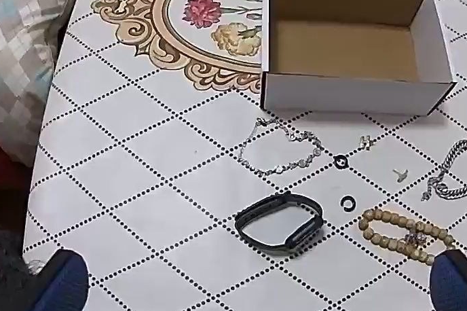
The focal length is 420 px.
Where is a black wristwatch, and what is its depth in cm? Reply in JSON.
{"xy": [277, 201], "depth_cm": 37.0}
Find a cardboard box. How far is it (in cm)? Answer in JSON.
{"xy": [345, 44], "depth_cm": 44.7}
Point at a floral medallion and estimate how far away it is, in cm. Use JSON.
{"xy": [193, 13], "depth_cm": 46.1}
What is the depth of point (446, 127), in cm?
41.2
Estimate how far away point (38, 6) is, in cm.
45.4
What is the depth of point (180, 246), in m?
0.360
